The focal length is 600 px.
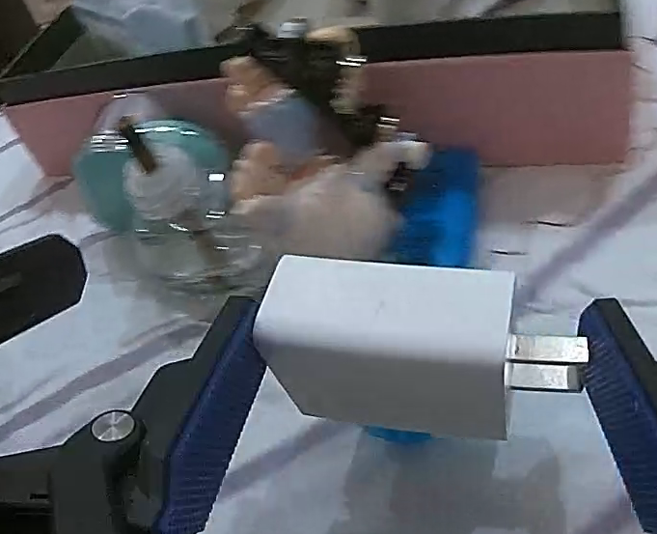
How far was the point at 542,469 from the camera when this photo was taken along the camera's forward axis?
0.14 metres

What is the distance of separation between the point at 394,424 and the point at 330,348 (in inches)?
1.27

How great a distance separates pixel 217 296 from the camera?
208mm

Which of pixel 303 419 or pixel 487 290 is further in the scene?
pixel 303 419

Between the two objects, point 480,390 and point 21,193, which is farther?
point 21,193

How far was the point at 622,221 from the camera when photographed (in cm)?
17.3

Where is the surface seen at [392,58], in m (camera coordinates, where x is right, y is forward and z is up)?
(0.020, 0.182, 0.066)

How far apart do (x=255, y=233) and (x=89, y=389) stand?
86 mm

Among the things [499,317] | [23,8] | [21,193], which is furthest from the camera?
[23,8]

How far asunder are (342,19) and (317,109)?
15.3 cm

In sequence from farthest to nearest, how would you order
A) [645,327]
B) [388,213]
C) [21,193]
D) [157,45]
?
[21,193] > [157,45] > [388,213] > [645,327]

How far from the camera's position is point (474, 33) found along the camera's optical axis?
0.17m

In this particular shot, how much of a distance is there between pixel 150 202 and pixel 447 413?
0.372 feet

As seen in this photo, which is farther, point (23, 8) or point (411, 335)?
point (23, 8)

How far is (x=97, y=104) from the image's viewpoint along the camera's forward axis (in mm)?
237

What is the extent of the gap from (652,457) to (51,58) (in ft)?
1.05

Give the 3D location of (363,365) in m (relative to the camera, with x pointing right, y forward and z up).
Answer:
(0.006, 0.112, -0.019)

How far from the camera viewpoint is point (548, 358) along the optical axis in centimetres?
10.1

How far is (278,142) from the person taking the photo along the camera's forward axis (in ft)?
0.58

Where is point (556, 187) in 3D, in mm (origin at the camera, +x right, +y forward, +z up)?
(77, 190, 26)

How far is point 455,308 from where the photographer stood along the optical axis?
107 millimetres

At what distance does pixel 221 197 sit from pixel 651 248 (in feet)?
0.45

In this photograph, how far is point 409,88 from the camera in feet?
0.62
